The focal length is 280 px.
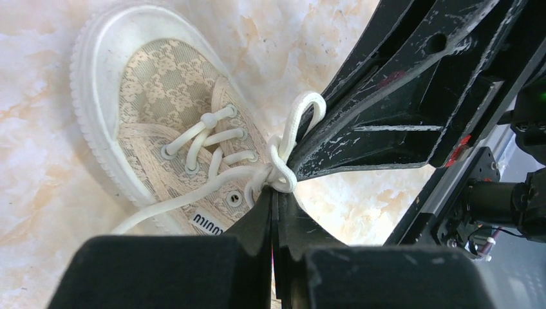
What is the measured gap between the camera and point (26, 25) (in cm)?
16.6

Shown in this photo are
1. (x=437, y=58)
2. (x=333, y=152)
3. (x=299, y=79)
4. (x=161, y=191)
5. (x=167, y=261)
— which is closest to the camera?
(x=167, y=261)

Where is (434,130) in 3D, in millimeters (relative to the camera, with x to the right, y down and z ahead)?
(78, -12, 137)

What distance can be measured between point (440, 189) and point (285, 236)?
0.400m

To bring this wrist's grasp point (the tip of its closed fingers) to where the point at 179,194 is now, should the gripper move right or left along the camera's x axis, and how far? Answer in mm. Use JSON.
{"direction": "left", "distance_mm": 56}

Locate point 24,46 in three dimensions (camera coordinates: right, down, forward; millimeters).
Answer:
(-151, -65, 165)

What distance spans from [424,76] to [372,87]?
0.111ft

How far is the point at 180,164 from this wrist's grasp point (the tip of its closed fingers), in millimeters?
59

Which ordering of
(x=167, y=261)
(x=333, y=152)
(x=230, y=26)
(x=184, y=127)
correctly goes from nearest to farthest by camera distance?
(x=167, y=261), (x=333, y=152), (x=184, y=127), (x=230, y=26)

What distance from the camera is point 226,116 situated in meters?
0.174

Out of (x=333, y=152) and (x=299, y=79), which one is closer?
(x=333, y=152)

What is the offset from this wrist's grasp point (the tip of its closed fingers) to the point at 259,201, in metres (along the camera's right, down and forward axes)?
(-0.008, 0.000, -0.033)

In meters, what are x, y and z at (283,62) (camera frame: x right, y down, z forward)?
(0.006, -0.086, 0.261)

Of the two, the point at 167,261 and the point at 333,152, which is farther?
the point at 333,152

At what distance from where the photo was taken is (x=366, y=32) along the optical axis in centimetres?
13.1

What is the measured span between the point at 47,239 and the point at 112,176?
0.179ft

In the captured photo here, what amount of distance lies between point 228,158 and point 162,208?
0.047 metres

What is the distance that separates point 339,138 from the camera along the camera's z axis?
0.126m

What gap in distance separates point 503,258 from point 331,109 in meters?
0.555

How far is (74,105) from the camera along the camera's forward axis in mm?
164

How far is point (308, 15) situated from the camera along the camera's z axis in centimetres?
27.7

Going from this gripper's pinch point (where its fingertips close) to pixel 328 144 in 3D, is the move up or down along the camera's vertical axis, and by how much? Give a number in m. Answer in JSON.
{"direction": "up", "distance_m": 0.024}

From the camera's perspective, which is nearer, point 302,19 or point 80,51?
point 80,51

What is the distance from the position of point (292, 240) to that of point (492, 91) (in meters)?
0.114

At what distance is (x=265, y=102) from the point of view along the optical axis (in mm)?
250

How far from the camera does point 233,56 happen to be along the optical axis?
23.5 cm

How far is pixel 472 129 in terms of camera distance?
138mm
